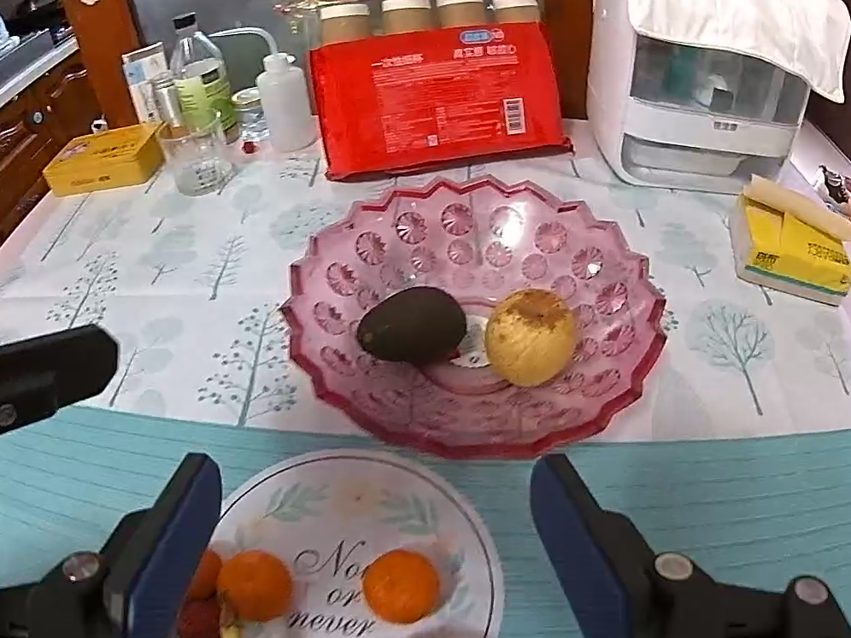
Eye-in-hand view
> In the camera image, which one lacks the other on its left side: the yellow tissue pack or the yellow pear?
the yellow pear
> Suppose the yellow pear gets packed so it sits right over the yellow tissue pack. In the photo, does the yellow pear move left or right?
right
